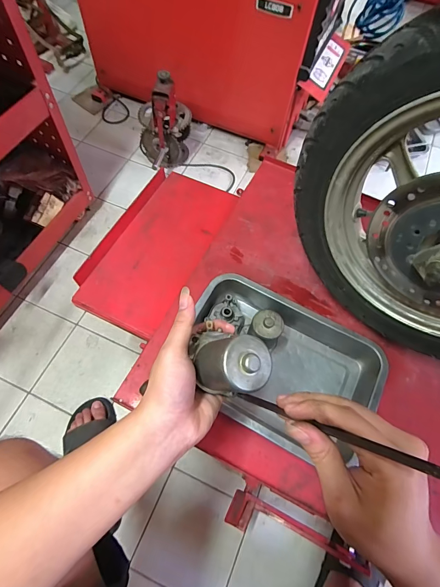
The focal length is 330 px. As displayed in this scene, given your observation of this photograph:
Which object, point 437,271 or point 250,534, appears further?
point 250,534

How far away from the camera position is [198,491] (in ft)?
2.420

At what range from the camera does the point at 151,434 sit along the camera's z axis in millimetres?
279

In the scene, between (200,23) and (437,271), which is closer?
(437,271)

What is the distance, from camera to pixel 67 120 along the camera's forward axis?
1.239 meters

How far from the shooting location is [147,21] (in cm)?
109.9

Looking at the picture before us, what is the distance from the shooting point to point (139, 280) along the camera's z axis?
611 millimetres

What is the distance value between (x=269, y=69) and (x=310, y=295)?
792 millimetres

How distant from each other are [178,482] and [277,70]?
114.4cm

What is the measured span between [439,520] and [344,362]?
0.248m

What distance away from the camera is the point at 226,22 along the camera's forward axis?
1025mm

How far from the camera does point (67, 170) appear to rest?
909 mm

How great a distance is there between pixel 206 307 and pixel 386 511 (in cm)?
37.7

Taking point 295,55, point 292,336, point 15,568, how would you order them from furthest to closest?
point 295,55, point 292,336, point 15,568

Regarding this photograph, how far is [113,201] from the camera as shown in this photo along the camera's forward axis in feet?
3.591

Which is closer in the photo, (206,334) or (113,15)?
(206,334)

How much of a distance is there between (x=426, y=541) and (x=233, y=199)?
605mm

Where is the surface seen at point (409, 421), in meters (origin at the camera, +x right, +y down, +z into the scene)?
(0.293, 0.198, 0.514)

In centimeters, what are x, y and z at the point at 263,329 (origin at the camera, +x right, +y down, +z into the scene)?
(6.5, 5.5, 49.8)

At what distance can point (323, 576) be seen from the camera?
67.1 centimetres

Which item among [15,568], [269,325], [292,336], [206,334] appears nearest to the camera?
[15,568]

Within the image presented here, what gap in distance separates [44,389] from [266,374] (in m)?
0.739

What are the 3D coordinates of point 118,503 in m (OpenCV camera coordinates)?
(-0.082, 0.171, 0.269)
